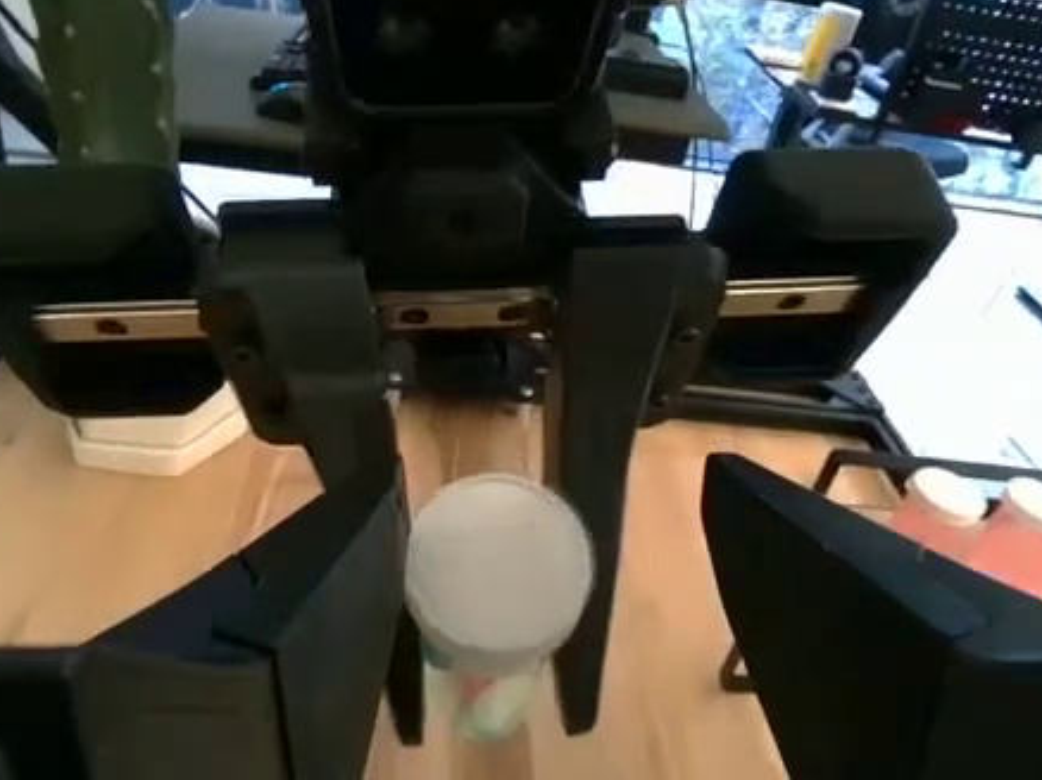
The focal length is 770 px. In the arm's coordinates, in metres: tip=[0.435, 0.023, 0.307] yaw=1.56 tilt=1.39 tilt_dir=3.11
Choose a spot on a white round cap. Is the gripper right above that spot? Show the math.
White round cap: at (503, 557)
Spot straight below the gripper: (558, 522)
Offset right in the picture ~ -0.008 m
Offset up in the picture ~ -0.004 m
Picture right, in the arm's axes = (cos(yaw), sin(yaw)) = (cos(1.56), sin(1.56)) = (0.011, 1.000)
Picture up, in the arm's axes = (-sin(yaw), cos(yaw)) = (-1.000, 0.011)
Move = offset right * picture right + offset up * picture up = -0.008 * (0.011, 1.000) + (-0.004) * (-1.000, 0.011) = (0.004, -0.008) m
Target = tip + move = (0.435, 0.023) + (0.004, -0.008) = (0.439, 0.015) m
Distance to move = sqrt(0.004**2 + (-0.008)**2) = 0.009 m
Lined up (within 0.02 m)? 0.009 < 0.02, so yes
